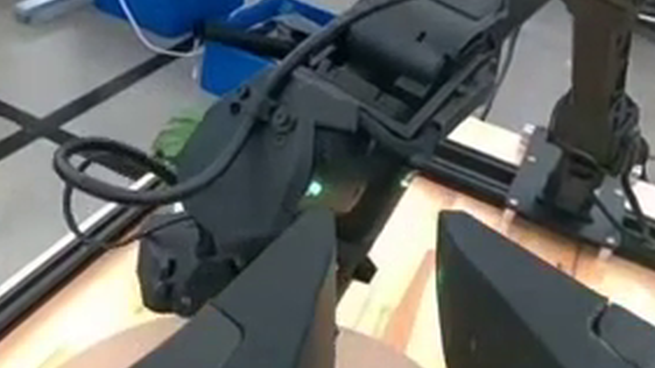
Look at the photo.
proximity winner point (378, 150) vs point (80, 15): Point (378, 150)
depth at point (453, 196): 86 cm
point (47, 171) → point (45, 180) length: 4 cm
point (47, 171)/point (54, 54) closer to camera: Point (47, 171)
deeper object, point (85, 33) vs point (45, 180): Point (85, 33)
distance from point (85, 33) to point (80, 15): 16 cm
